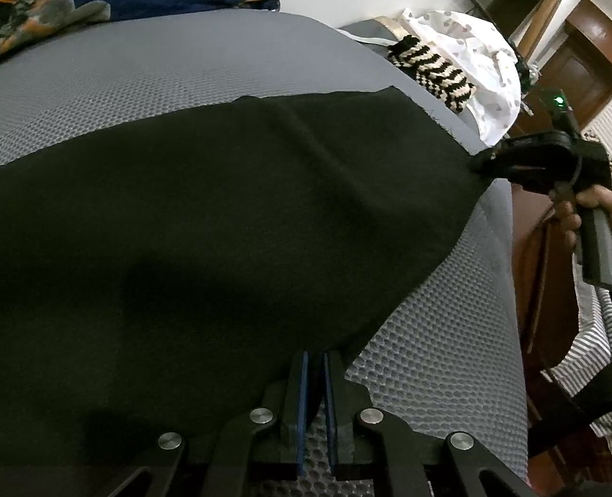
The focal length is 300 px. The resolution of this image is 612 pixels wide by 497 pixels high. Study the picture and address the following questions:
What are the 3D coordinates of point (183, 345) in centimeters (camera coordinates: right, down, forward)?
(-5.0, 3.8, 10.7)

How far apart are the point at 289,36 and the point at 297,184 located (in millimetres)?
388

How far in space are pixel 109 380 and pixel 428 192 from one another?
257mm

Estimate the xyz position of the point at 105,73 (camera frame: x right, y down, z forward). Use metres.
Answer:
(-0.194, -0.179, 0.201)

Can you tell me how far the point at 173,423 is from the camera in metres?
0.088

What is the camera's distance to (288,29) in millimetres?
426

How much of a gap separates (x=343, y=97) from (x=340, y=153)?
10.8cm

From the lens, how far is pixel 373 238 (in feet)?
0.585

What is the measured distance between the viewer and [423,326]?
0.162m

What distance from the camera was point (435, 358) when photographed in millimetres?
153

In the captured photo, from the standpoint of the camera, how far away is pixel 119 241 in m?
0.119

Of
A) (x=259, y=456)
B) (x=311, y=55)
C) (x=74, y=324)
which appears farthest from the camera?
(x=311, y=55)

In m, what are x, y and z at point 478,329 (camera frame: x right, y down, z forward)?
(0.125, 0.056, 0.181)

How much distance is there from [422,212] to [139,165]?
7.77 inches

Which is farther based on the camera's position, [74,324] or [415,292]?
[415,292]

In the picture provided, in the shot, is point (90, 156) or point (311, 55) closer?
point (90, 156)

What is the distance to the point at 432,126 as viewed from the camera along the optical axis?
1.133 ft

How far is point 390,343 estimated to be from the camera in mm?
146

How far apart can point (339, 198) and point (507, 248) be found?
0.743ft

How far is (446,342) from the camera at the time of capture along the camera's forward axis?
16.2 cm

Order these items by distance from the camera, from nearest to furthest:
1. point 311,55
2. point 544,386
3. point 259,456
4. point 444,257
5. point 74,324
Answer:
point 259,456
point 74,324
point 444,257
point 311,55
point 544,386

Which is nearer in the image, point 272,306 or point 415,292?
point 272,306

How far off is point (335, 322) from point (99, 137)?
185 mm
